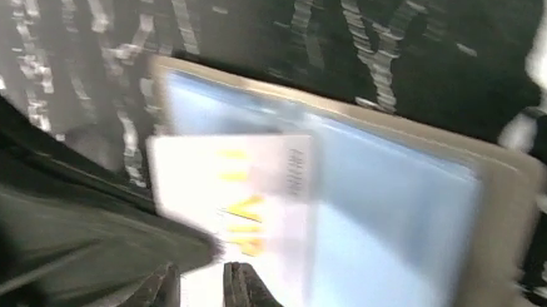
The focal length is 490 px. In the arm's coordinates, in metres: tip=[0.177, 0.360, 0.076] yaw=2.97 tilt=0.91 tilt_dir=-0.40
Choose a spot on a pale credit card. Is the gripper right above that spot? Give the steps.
Pale credit card: at (242, 189)
Where the gripper would land: (311, 205)
Offset right in the image ~ -0.018 m
Offset up in the image ~ 0.005 m
Image right, in the arm's axes = (cos(yaw), sin(yaw)) = (cos(2.97), sin(2.97)) = (-0.985, 0.171)
Image up, in the arm's axes = (-sin(yaw), cos(yaw)) = (-0.171, -0.985)
Move = offset right * image right + offset up * image up = -0.018 * (-0.985, 0.171) + 0.005 * (-0.171, -0.985) = (0.017, -0.008) m
Goal = tip + move = (0.177, 0.360) + (0.017, -0.008) = (0.194, 0.352) m
Distance to move = sqrt(0.017**2 + (-0.008)**2) = 0.019 m
Lined up (within 0.02 m)? 0.019 < 0.02, so yes
